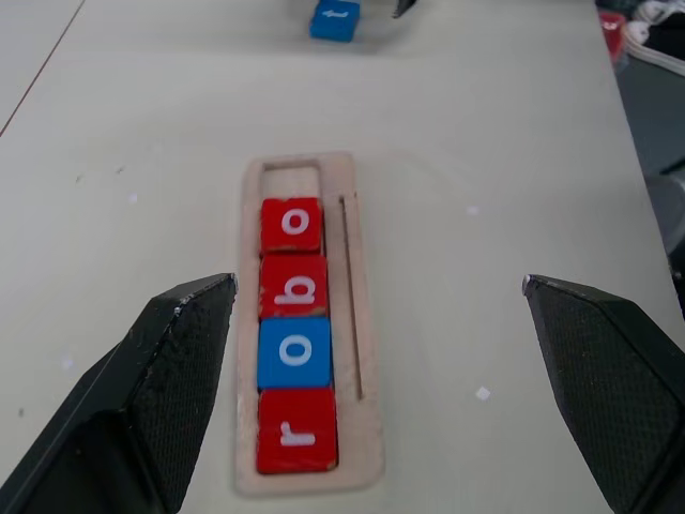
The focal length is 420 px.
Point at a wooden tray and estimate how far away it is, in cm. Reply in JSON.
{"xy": [324, 176], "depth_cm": 23.5}
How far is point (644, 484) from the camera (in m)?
0.062
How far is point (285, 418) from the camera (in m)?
0.169
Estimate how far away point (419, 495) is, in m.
0.160
